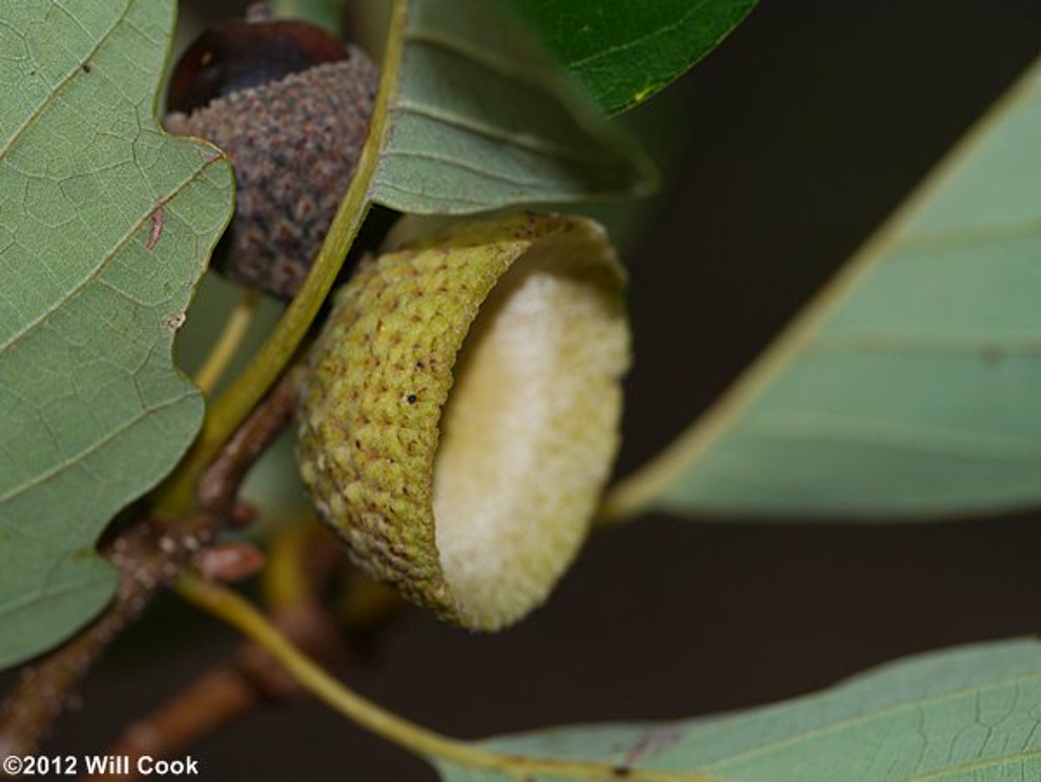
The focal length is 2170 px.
Operator: How wide does the hand have to open to take the acorn cap located at (471, 410)?
Robot: Around 19 mm.
Operator: Give me the depth of the acorn cap located at (471, 410).
Robot: Around 110 mm.
